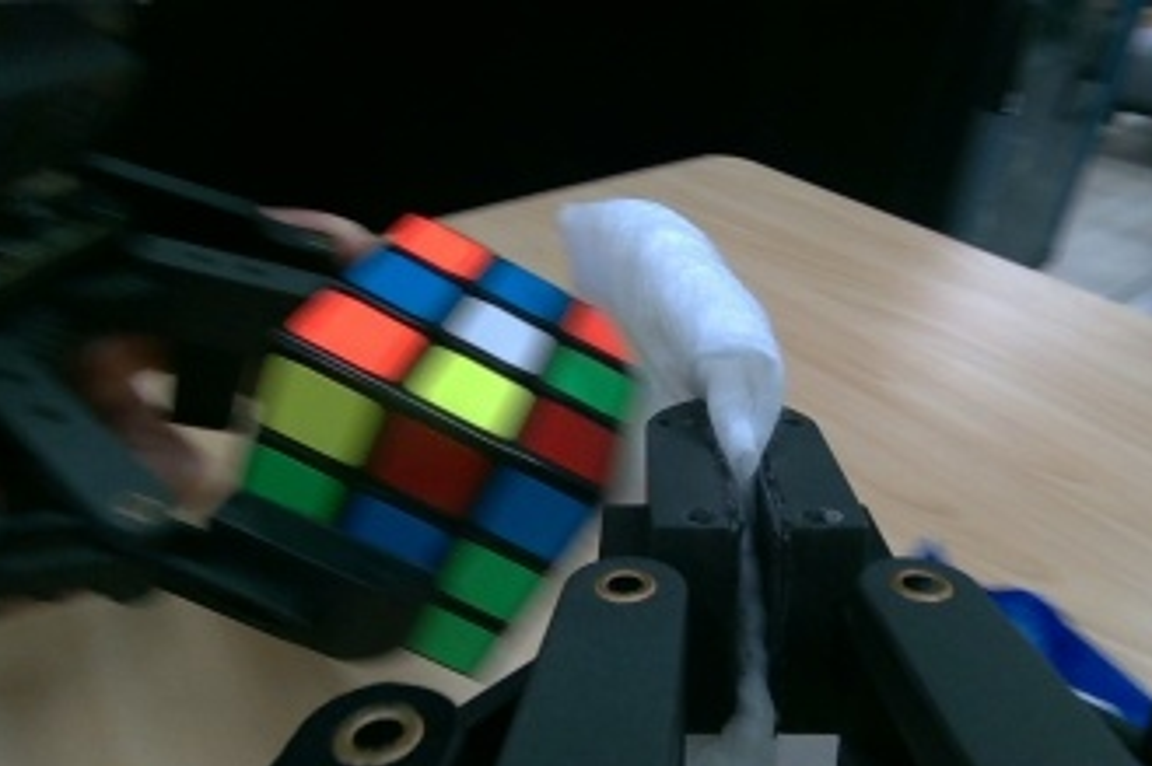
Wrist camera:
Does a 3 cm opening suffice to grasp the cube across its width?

No.

